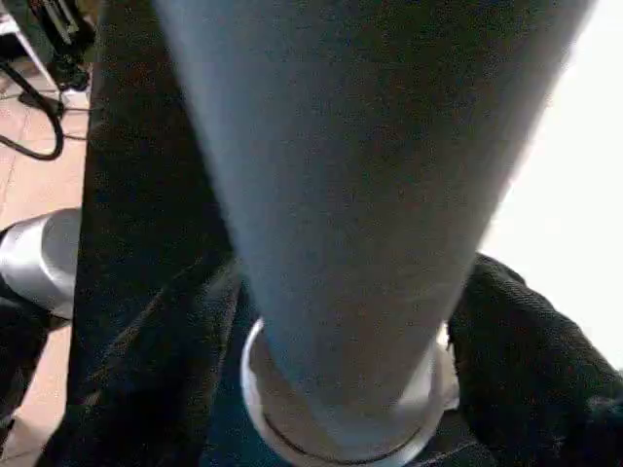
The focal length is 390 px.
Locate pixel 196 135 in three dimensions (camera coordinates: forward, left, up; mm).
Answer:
(267, 80, 71)

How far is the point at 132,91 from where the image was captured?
298 mm

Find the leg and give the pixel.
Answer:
(350, 195)

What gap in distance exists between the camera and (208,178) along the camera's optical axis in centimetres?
24.2

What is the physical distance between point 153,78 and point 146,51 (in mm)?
39

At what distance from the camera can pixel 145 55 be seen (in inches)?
12.62

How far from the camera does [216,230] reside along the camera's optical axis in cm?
21.6

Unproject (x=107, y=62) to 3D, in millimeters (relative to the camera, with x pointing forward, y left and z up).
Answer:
(318, 169, 146)

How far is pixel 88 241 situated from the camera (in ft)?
0.715

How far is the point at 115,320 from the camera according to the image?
0.186 meters

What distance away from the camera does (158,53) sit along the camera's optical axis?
32.3 centimetres

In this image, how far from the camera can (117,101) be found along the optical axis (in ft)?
0.960
